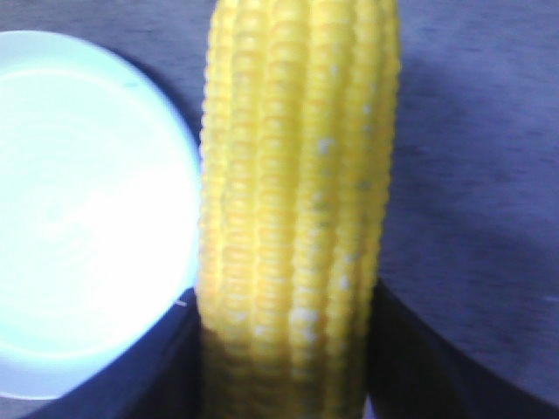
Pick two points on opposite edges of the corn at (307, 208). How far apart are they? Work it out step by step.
Physical size ≈ 3.9 cm
Endpoints: (201, 206), (383, 211)
Size in pixels = sqrt((383 - 201)^2 + (211 - 206)^2) = 182 px
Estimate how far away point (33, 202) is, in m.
0.23
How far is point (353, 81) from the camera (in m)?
0.08
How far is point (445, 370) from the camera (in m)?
0.07
